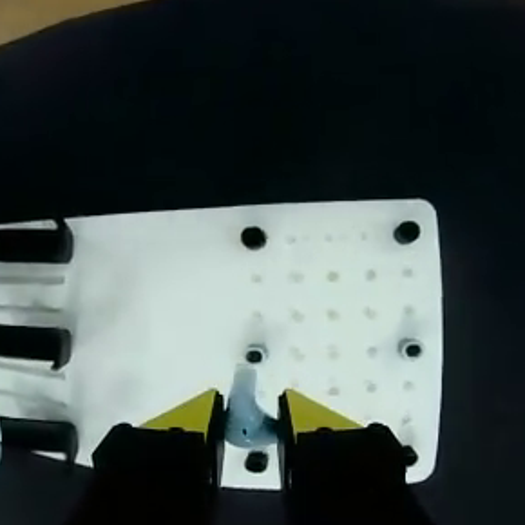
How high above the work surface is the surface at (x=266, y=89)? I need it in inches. 0 inches
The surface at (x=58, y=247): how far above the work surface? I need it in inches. 1 inch
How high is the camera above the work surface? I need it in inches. 8 inches
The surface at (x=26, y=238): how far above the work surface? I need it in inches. 1 inch
